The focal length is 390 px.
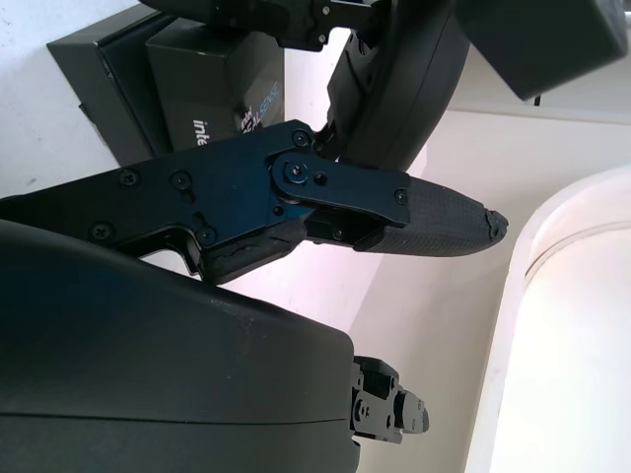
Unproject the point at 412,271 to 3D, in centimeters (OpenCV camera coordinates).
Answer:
(21.7, 8.3, 94.6)

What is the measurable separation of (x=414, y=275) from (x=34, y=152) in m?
0.840

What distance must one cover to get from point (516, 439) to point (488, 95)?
3.304 feet

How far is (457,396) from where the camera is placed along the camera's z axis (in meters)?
0.756

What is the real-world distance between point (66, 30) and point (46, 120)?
0.047 m

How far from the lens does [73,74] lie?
19.2 cm

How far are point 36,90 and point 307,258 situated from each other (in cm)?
35.7

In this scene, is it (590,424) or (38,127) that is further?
(590,424)

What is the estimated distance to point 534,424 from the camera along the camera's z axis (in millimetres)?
683

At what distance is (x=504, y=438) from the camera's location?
26.76 inches

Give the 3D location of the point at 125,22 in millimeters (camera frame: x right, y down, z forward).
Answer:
(-99, -108, 192)

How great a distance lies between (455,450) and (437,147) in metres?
0.786

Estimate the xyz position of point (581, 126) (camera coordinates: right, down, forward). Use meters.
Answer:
(0.697, -0.300, 1.039)

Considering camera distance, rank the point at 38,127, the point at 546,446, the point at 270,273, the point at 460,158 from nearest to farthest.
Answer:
the point at 38,127, the point at 270,273, the point at 546,446, the point at 460,158

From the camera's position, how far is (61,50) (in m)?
0.186

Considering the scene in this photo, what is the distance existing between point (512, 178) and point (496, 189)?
5.3 centimetres

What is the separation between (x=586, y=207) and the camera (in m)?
0.875

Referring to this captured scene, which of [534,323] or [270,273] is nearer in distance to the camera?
[270,273]

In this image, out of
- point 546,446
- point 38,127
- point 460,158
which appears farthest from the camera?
point 460,158

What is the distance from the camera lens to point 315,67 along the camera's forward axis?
42.1 cm

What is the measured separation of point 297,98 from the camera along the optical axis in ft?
1.331

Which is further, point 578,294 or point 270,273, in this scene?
point 578,294

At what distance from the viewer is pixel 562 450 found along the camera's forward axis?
0.646 metres
